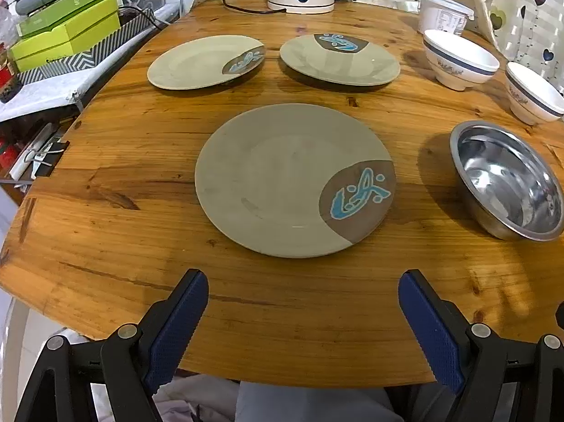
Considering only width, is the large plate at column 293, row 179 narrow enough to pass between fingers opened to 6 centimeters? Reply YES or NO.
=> NO
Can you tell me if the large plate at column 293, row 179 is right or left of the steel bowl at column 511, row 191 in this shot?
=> left
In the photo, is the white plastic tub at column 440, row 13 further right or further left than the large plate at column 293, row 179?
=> right
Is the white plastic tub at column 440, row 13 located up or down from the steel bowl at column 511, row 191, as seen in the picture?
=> up
